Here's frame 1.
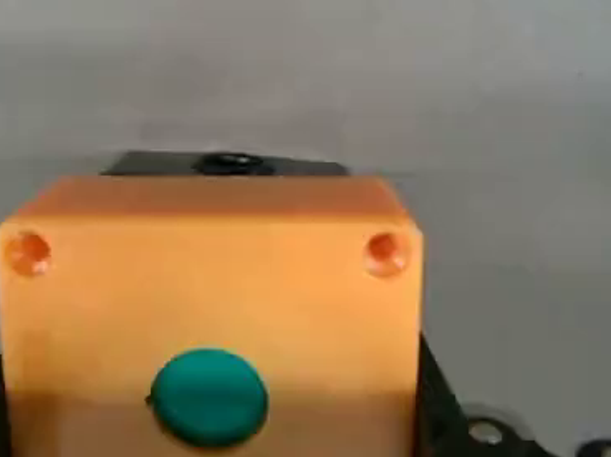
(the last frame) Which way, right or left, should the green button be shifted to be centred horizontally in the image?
Right

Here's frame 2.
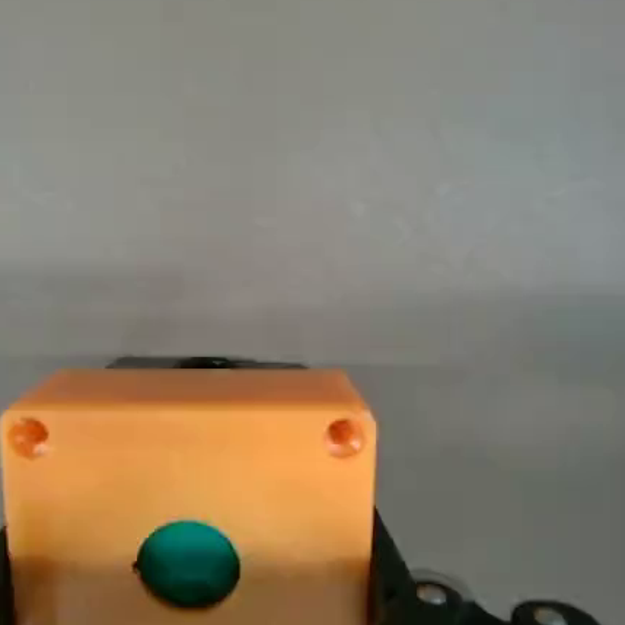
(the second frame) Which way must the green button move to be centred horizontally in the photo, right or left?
Right

